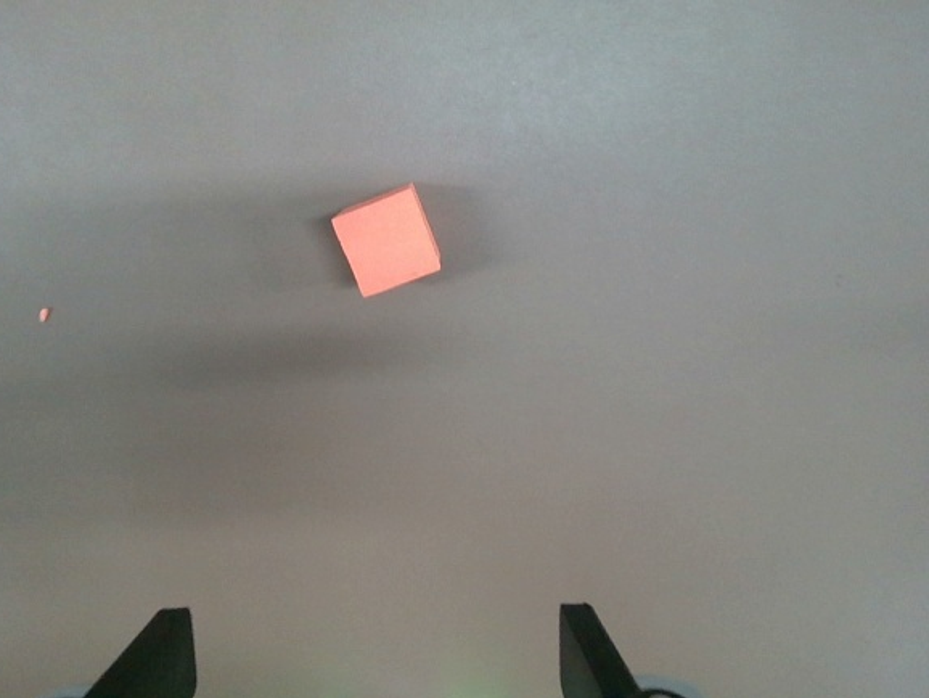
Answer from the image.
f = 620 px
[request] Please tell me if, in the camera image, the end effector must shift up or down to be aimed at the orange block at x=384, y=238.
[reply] Up, in the image.
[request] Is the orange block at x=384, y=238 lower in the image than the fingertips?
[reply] No.
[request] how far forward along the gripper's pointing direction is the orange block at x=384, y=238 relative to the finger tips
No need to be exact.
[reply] The orange block at x=384, y=238: 298 mm.
